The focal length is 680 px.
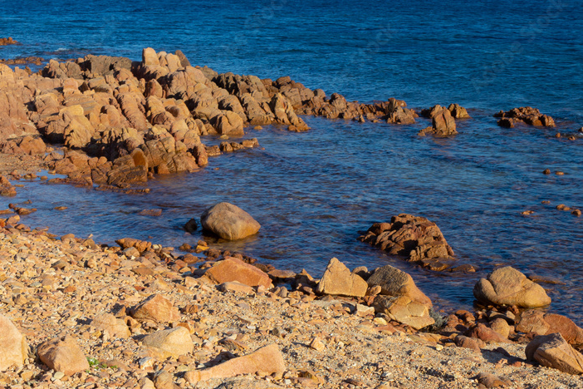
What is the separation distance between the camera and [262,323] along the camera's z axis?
11.2m

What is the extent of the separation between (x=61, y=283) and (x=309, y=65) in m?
42.6

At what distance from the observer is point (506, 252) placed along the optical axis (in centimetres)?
1711

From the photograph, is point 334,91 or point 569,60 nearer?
point 334,91

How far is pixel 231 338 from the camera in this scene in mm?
10252

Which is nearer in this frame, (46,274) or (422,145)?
(46,274)

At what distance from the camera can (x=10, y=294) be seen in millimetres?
10908

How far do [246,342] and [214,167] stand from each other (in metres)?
15.5

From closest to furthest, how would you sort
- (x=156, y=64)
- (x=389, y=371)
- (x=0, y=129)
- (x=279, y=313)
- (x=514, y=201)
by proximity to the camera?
(x=389, y=371)
(x=279, y=313)
(x=514, y=201)
(x=0, y=129)
(x=156, y=64)

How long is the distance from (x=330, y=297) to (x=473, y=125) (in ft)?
72.7

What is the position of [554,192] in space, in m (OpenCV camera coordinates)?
(8.57, -0.07, 22.28)

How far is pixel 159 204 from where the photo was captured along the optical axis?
807 inches

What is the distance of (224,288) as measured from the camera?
42.8ft

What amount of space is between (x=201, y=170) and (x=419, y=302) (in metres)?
12.6

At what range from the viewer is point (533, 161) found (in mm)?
26442

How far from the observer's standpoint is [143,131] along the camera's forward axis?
27288 millimetres

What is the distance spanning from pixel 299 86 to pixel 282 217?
66.7ft

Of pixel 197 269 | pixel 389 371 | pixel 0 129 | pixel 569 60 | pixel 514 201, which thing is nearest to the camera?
pixel 389 371

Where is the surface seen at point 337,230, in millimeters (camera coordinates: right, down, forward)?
(1255, 985, 18597)

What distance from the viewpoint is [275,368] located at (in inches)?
358

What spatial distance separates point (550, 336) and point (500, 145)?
19.6 meters

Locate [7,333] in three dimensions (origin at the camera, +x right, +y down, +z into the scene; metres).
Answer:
(-3.45, 1.69, 8.26)

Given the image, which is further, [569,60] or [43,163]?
[569,60]
